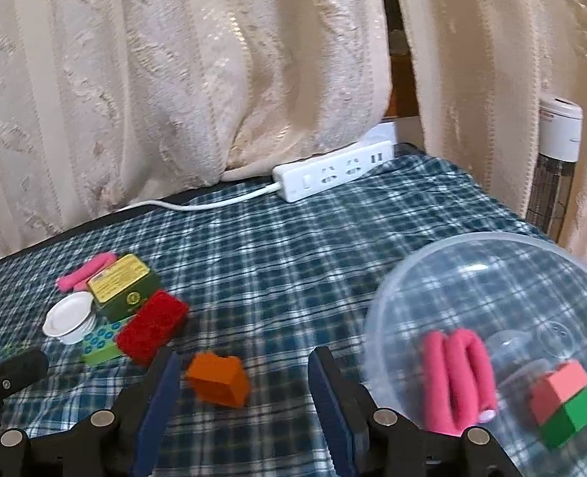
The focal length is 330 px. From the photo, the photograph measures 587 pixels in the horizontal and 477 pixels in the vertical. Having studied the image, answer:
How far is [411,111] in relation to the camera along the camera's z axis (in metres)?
0.52

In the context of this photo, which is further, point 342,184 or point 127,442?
point 342,184

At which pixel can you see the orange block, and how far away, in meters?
(218,380), 0.178 meters

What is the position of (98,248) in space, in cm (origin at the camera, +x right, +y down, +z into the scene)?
(-28.5, 1.0, 41.8)

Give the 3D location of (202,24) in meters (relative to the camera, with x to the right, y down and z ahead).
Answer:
(-0.105, -0.283, 0.346)

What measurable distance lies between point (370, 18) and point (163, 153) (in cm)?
34.1

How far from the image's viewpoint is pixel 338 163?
1.418 feet

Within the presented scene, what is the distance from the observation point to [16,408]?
184 mm

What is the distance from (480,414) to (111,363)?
27.9cm

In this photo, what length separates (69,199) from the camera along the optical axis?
47.0 cm

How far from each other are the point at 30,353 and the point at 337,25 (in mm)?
409

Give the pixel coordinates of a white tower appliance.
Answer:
(557,152)

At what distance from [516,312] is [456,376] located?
0.10 m

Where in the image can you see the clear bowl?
[398,300]

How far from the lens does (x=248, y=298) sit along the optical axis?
28.1cm

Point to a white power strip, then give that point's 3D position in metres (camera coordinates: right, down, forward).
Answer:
[331,173], at (0.052, -0.087, 0.434)

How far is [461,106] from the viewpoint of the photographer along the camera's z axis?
47.7 cm

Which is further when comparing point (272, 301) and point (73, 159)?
point (73, 159)

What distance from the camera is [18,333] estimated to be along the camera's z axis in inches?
10.80

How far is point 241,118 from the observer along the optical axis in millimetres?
446

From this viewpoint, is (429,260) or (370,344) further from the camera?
(429,260)
